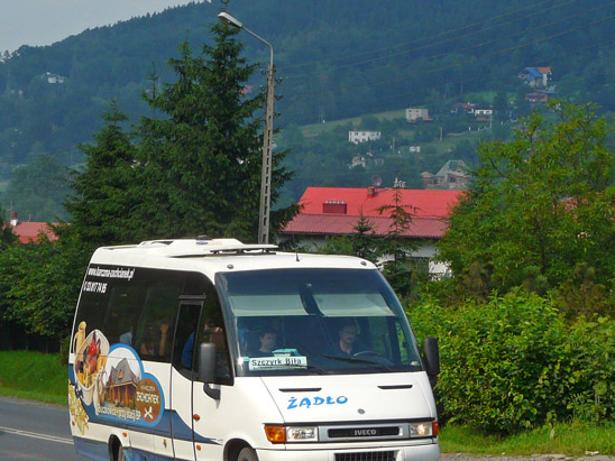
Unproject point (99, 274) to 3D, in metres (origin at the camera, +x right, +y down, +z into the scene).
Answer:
(-2.62, 0.55, 17.10)

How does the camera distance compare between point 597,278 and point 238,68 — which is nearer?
point 238,68

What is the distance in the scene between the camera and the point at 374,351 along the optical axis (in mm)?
13806

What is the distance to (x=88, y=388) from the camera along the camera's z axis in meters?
16.9

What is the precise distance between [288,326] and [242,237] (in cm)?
3198

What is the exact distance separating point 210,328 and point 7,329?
183 feet

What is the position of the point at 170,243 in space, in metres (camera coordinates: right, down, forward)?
(-1.63, 0.16, 16.14)

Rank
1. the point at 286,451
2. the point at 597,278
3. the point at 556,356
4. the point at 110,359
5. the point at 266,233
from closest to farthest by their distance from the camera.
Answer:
1. the point at 286,451
2. the point at 110,359
3. the point at 556,356
4. the point at 266,233
5. the point at 597,278

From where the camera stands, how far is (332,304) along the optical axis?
1408 centimetres

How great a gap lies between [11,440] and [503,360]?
951cm

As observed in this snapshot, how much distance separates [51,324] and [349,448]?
153 ft

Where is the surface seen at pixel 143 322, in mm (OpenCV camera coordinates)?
(-1881, 1053, 15591)

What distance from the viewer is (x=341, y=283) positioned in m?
14.4

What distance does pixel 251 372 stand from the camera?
1342cm

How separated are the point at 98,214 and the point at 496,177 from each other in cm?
1845

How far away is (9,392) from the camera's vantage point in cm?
4733

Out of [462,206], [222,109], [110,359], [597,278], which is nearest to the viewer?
[110,359]

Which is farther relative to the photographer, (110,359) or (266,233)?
(266,233)

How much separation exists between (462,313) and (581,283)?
86.6ft

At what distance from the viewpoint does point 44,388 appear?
5327 cm

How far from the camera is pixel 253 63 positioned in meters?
47.7

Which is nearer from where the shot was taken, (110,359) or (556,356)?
(110,359)

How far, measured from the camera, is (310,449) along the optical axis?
12.8 metres
